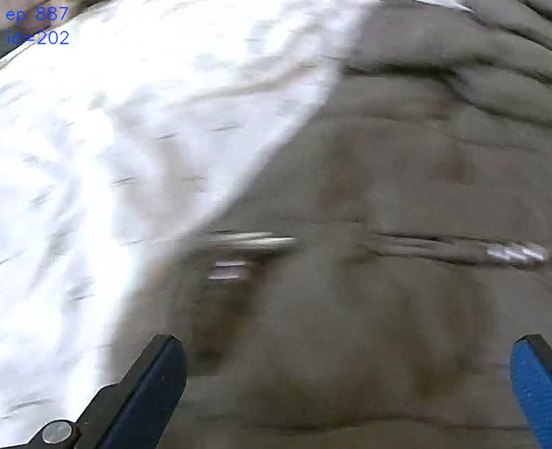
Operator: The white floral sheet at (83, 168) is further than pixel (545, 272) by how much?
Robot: 111 millimeters
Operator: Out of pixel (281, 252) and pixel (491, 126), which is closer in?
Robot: Pixel (281, 252)
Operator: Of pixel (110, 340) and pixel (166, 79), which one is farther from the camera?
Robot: Pixel (166, 79)
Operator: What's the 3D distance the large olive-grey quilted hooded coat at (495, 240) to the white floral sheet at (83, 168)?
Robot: 269 millimeters
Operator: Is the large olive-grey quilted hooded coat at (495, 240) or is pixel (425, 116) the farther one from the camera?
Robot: Pixel (425, 116)
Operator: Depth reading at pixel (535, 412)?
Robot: 85 millimeters
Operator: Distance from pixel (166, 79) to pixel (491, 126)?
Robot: 295 millimeters
